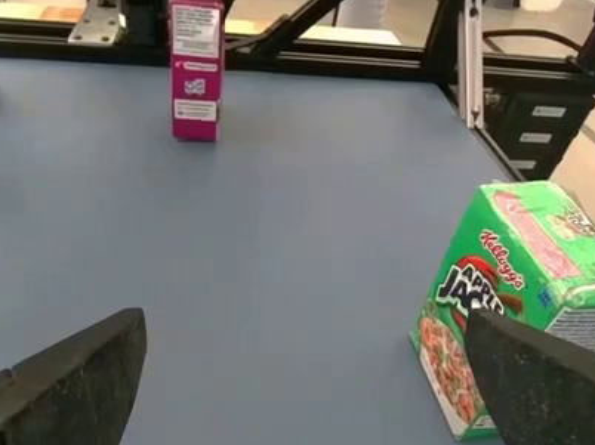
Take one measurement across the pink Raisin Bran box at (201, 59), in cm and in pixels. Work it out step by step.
Real size ≈ 4.3 cm
Edge pixels: (170, 59), (222, 59)
Apparent size = 222 - 170 = 52 px
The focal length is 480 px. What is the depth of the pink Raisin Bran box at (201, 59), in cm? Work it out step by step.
Depth = focal length * real size / apparent size = 480 * 4.3 / 52 = 39.7 cm
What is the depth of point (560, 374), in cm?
7.7
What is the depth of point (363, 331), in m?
0.312
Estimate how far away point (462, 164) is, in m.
0.476
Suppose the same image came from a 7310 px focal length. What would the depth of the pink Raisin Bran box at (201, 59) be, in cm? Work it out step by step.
Depth = focal length * real size / apparent size = 7310 * 4.3 / 52 = 604.5 cm
